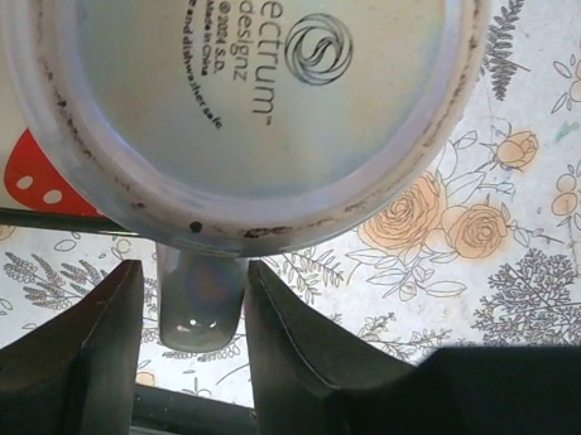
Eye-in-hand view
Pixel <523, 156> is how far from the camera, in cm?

25.6

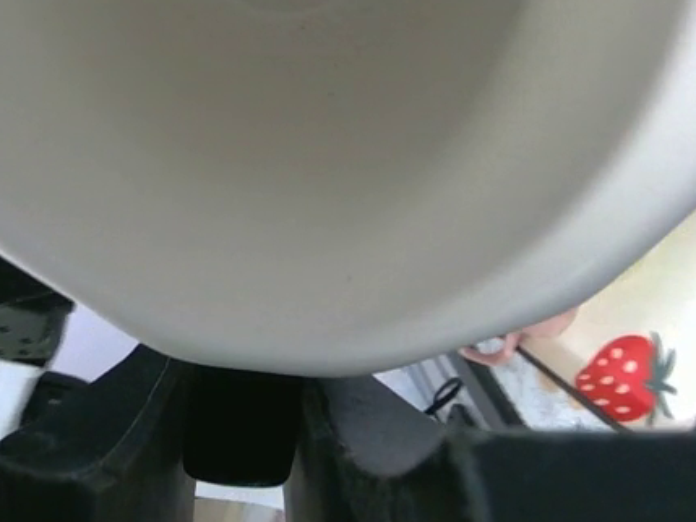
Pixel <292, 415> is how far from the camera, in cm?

11.0

